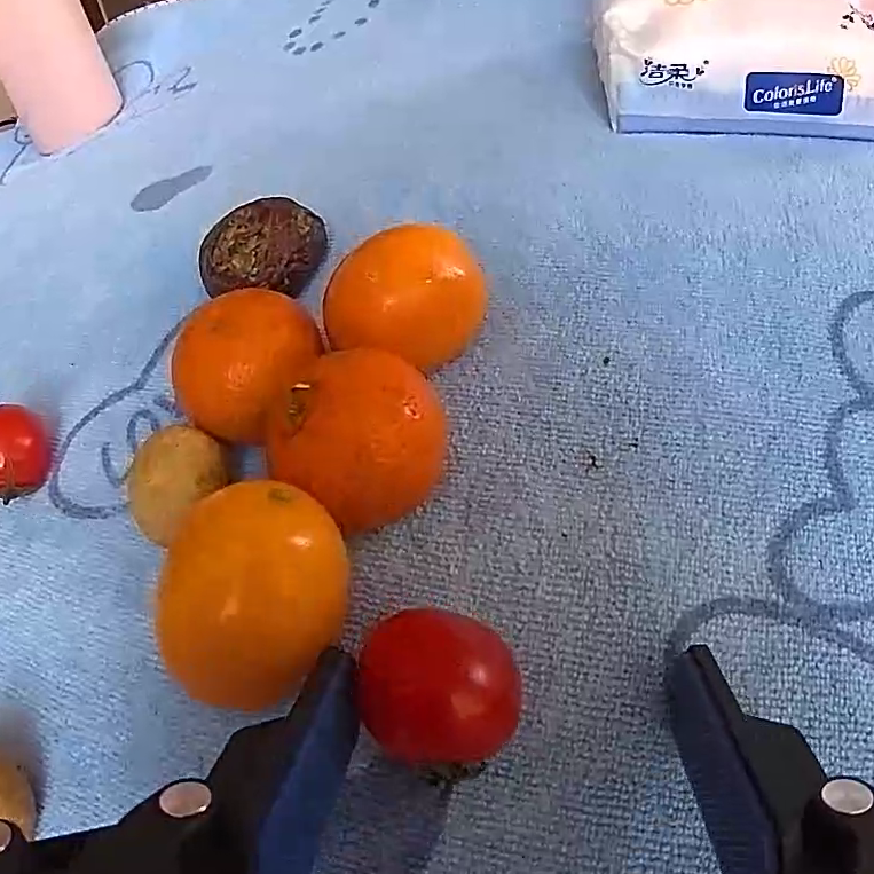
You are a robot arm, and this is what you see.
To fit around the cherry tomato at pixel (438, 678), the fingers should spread 1 inch.
